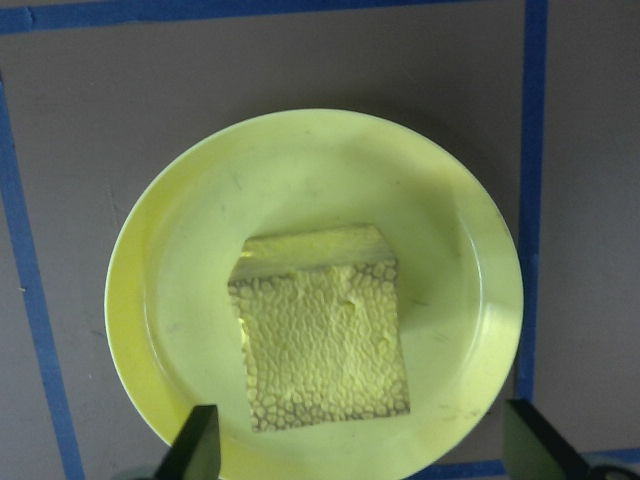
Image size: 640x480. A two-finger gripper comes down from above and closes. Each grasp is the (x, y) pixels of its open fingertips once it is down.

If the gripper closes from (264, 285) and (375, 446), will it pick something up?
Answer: No

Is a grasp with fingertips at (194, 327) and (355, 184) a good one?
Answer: No

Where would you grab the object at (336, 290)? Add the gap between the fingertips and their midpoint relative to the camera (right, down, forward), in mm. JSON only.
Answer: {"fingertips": [[225, 327], [416, 304]], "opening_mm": 80, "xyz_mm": [-1, 32, 192]}

